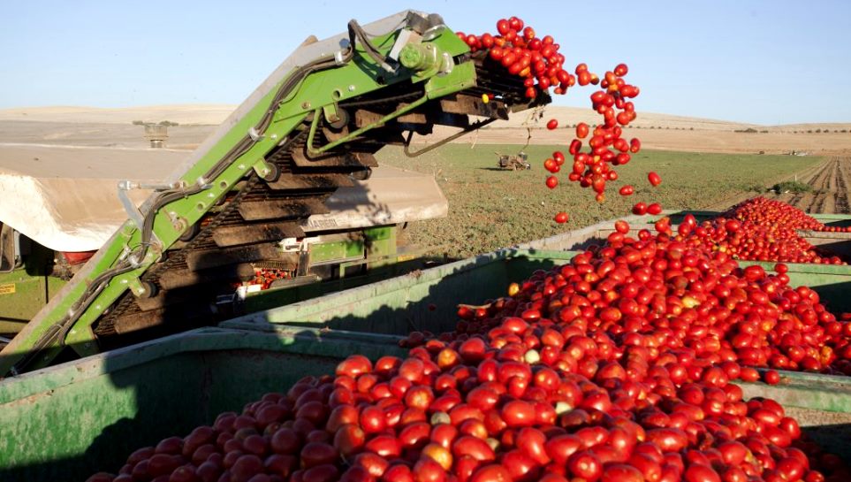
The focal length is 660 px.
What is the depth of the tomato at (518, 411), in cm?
202.5
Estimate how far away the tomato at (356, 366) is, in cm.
250.8
